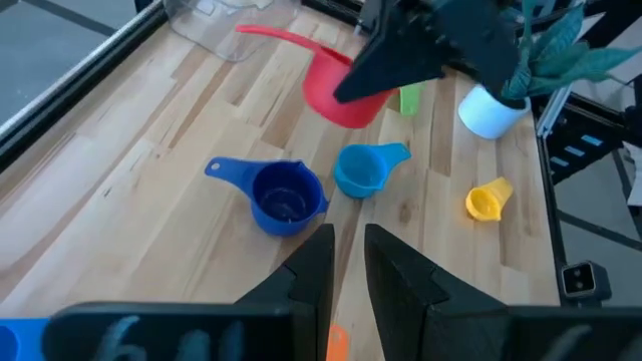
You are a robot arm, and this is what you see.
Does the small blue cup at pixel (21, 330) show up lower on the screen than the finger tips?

yes

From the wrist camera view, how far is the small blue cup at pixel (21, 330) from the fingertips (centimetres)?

32.9 centimeters

